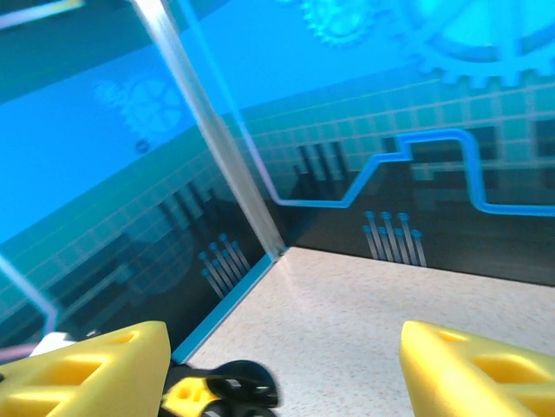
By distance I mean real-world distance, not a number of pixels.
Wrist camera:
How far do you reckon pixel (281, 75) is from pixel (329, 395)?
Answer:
57.6 centimetres
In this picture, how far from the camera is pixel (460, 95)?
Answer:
47.6 centimetres
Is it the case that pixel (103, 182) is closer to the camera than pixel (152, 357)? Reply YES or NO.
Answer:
NO
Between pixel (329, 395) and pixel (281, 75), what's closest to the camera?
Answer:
pixel (329, 395)
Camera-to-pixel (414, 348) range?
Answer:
8.4 centimetres
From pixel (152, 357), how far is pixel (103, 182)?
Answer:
69.0 centimetres
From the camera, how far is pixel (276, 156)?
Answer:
79.6 centimetres
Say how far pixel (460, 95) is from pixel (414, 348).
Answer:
49.3 centimetres
